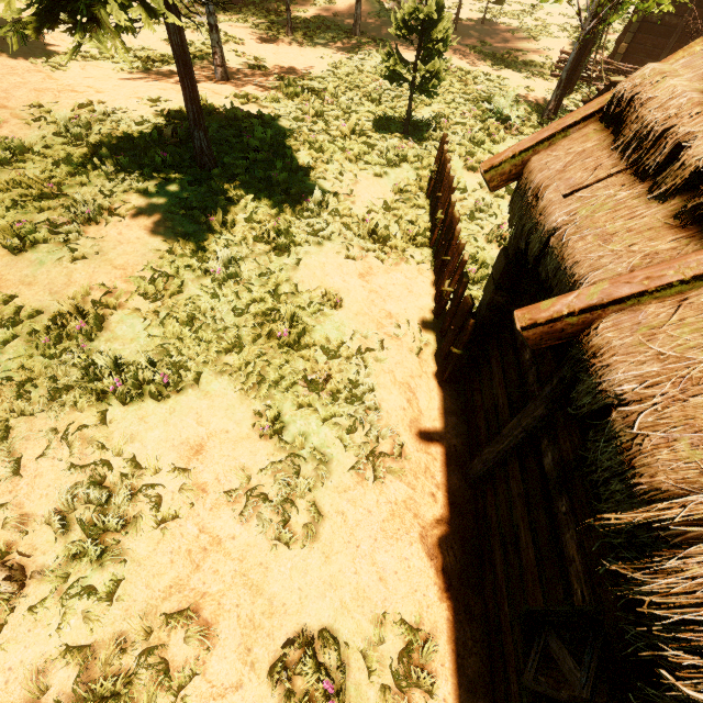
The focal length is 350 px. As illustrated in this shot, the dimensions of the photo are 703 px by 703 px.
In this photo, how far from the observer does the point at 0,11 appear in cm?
1239

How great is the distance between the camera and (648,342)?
6.19 ft

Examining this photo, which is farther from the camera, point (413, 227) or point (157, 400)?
point (413, 227)

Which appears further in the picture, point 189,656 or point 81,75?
point 81,75

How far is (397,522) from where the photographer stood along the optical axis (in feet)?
14.2

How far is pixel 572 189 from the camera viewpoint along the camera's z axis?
110 inches

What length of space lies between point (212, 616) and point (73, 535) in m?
1.69

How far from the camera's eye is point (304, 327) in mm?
5715

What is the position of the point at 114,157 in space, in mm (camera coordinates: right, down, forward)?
(-4598, -3766, 6828)

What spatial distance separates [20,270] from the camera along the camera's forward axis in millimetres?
5473

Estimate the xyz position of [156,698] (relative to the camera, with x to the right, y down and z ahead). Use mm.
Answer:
(-1704, 3029, 3072)

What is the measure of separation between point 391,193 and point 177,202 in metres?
4.71

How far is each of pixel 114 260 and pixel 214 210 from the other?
6.63ft

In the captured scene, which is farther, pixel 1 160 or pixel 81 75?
pixel 81 75

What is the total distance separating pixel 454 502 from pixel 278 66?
1752cm

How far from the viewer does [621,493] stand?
1776 mm

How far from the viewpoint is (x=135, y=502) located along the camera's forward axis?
12.9ft

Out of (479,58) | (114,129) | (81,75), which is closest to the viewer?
(114,129)

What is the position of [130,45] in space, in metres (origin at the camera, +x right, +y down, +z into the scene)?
(-8.11, -11.21, 12.88)

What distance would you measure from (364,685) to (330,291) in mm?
5156

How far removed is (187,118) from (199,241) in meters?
2.42

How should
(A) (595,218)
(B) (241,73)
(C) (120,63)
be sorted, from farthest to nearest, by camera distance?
(B) (241,73) > (C) (120,63) > (A) (595,218)

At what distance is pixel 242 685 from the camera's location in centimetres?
325
